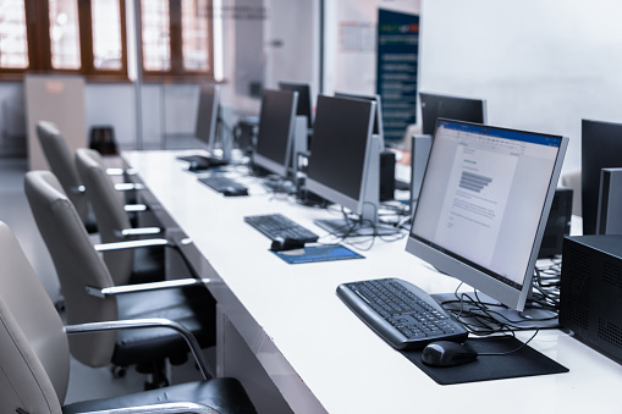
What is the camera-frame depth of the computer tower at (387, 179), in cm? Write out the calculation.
Opposite edges: (388, 150), (387, 201)
Actual size across the line of sight ≈ 21.0 cm
Apparent size = √((388 − 387)² + (201 − 150)²) = 51 px
Focal length ≈ 700 px
Depth = focal length × actual size ÷ apparent size = 700 × 21.0 ÷ 51 = 288.2 cm
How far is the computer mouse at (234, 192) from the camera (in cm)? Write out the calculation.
Opposite edges: (222, 191), (248, 191)
Actual size across the line of sight ≈ 12.5 cm
Apparent size = 248 − 222 = 26 px
Depth = focal length × actual size ÷ apparent size = 700 × 12.5 ÷ 26 = 336.5 cm
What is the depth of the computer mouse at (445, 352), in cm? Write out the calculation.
Opposite edges: (421, 354), (478, 354)
Actual size across the line of sight ≈ 11.2 cm
Apparent size = 478 − 421 = 57 px
Depth = focal length × actual size ÷ apparent size = 700 × 11.2 ÷ 57 = 137.5 cm
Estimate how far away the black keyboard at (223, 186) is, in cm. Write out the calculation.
Opposite edges: (198, 178), (248, 194)
Actual size across the line of sight ≈ 27.0 cm
Apparent size = √((248 − 198)² + (194 − 178)²) = 52 px
Depth = focal length × actual size ÷ apparent size = 700 × 27.0 ÷ 52 = 363.5 cm
